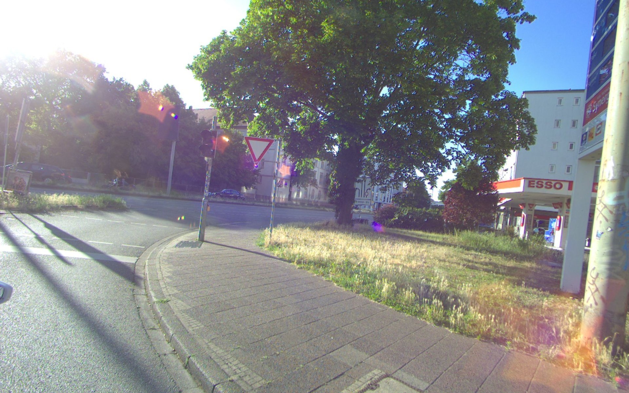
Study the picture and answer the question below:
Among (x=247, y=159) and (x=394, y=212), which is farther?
(x=247, y=159)

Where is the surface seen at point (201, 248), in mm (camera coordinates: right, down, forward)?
(-2944, 1054, 8314)

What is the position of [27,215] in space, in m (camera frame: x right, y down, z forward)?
(-9.12, 0.29, 10.22)

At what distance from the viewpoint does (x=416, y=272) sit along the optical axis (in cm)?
672

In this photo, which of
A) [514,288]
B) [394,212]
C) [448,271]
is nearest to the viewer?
[514,288]

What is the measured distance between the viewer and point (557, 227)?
76.1 ft

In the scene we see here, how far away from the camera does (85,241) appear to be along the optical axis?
24.7ft

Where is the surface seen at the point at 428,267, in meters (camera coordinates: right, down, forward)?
(2.63, 1.39, 7.55)

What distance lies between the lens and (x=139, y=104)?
48.3m

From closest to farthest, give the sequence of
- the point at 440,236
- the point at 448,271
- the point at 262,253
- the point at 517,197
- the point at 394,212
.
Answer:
the point at 448,271
the point at 262,253
the point at 440,236
the point at 394,212
the point at 517,197

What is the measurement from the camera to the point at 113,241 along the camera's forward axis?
313 inches

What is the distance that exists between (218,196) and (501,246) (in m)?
30.7

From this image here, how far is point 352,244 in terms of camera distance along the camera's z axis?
9962 millimetres

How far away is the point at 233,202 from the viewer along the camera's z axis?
104 feet

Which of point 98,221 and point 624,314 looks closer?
point 624,314

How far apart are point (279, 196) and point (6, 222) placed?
5539 cm

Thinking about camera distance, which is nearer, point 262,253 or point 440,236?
point 262,253

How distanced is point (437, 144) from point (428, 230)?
34.3 ft

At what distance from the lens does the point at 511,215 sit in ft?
141

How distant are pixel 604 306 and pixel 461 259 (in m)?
5.96

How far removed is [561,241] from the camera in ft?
74.5

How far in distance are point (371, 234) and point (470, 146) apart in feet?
17.0

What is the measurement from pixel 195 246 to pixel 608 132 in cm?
826
